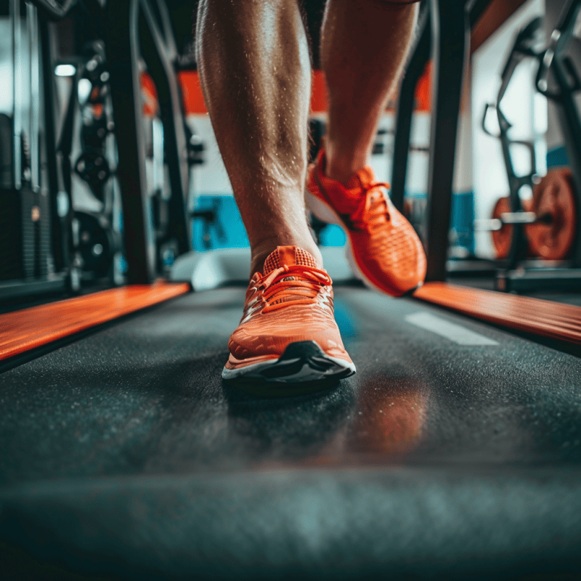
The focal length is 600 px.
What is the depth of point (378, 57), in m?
0.60
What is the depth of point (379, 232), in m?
0.62
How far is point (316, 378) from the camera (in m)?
0.37
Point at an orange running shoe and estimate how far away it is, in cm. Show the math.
Location: (369, 229)
Edges: (317, 160), (417, 287)
Apparent size = √((417 − 317)² + (287 − 160)²) = 162 px
Real size ≈ 17.0 cm
Depth = focal length × real size ÷ apparent size = 600 × 17.0 ÷ 162 = 63.0 cm
